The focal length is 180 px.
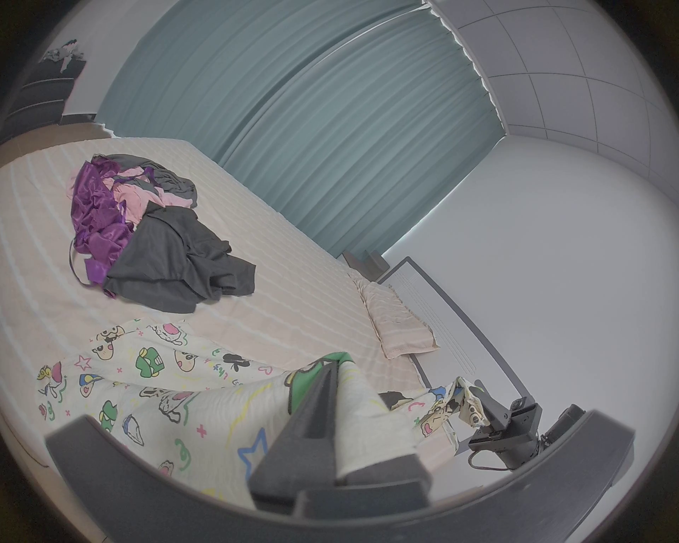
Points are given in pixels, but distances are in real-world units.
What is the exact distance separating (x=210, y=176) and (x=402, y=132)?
59.36 inches

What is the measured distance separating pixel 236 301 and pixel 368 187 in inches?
58.31

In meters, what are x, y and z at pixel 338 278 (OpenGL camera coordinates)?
(0.001, -0.045, -1.184)

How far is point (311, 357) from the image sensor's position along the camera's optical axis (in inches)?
18.93

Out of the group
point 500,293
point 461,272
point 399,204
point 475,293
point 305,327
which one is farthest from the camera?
point 399,204

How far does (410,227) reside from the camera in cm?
185.7

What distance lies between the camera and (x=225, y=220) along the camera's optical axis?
24.93 inches

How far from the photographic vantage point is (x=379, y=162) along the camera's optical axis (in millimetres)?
1422

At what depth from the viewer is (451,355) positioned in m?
0.922

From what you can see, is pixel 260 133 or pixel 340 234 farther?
pixel 340 234

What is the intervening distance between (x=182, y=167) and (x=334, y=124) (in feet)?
3.655

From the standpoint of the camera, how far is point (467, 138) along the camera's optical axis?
137.0 centimetres

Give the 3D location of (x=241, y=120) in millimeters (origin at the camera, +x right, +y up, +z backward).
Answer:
(-718, 1115, -1007)

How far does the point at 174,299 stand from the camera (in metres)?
0.278

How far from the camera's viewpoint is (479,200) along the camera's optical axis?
1.363 meters

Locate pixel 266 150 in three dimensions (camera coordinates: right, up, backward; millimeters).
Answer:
(-554, 932, -1190)

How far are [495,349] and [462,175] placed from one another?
176.7cm

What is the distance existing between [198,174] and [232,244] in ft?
1.722

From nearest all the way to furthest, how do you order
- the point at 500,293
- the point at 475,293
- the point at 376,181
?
the point at 500,293 < the point at 475,293 < the point at 376,181

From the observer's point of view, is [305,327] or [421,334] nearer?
[305,327]

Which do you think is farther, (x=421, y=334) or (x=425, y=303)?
(x=425, y=303)

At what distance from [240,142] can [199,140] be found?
34.5cm

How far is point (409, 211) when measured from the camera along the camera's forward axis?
1.759 meters
